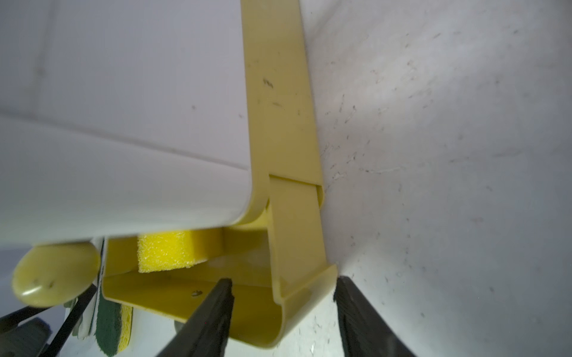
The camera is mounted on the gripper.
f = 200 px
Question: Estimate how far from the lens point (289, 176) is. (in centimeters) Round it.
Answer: ~10 centimeters.

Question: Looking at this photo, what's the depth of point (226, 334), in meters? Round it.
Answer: ~0.08 meters.

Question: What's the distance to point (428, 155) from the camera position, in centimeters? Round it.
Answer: ~11 centimeters.

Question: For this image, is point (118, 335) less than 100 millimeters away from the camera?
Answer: No.

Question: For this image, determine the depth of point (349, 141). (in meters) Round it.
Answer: ~0.13 meters.

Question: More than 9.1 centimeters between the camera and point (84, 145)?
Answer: No.

